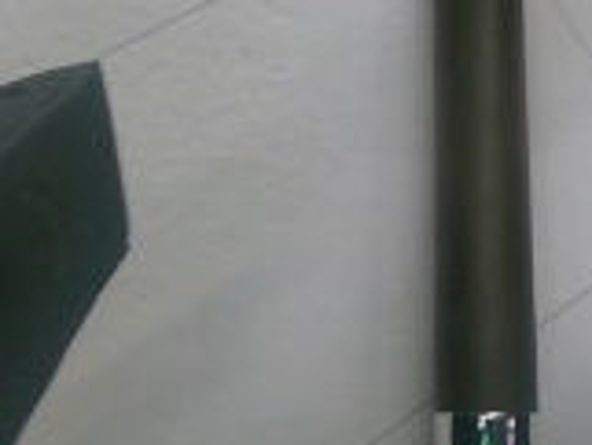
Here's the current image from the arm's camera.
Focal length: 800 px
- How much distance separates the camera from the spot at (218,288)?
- Approximately 15.9 centimeters.
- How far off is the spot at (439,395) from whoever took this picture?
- Roughly 14.7 centimeters from the viewpoint.
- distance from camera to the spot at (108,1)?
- Depth: 16.9 centimeters.
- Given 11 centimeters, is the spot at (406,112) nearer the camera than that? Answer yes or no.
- No.
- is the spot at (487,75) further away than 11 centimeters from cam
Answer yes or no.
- Yes.
